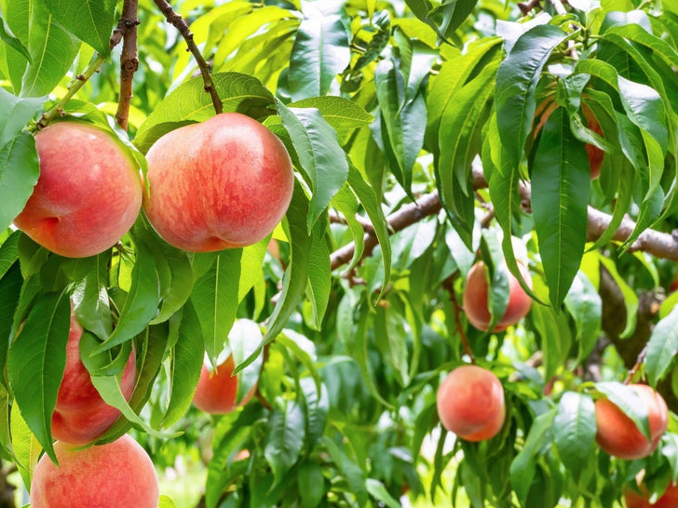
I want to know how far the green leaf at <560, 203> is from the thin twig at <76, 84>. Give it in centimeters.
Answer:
31.4 centimeters
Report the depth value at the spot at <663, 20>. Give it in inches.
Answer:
41.0 inches
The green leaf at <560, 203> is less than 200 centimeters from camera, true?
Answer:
yes
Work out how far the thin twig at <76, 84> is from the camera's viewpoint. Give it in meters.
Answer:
0.752 meters
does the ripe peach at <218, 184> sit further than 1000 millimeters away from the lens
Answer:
no
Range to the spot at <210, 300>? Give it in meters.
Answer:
0.817 meters
